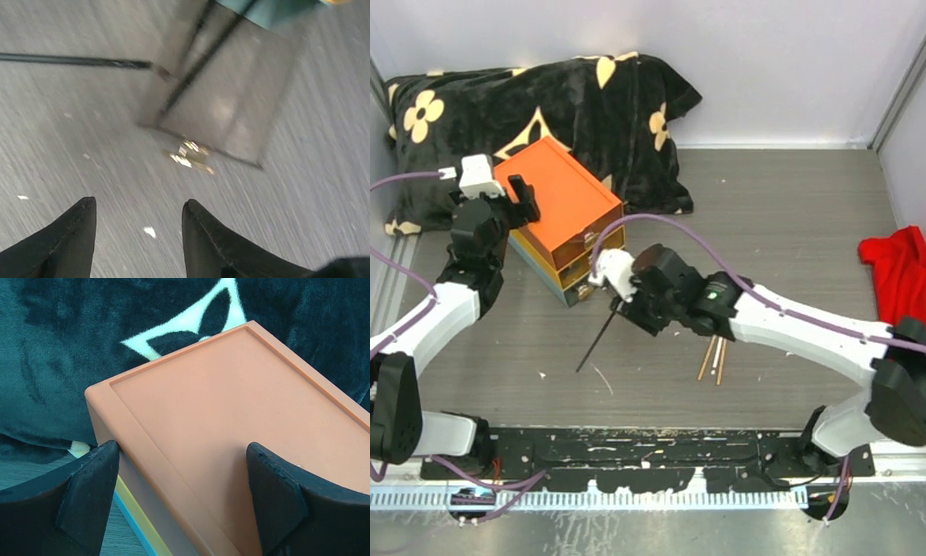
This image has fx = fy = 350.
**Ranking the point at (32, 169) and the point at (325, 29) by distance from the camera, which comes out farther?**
The point at (325, 29)

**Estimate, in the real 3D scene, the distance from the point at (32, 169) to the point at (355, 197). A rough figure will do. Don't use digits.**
Thirty centimetres

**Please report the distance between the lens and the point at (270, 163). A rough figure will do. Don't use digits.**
Thirty-two centimetres

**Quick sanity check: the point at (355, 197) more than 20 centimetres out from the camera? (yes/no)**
Yes

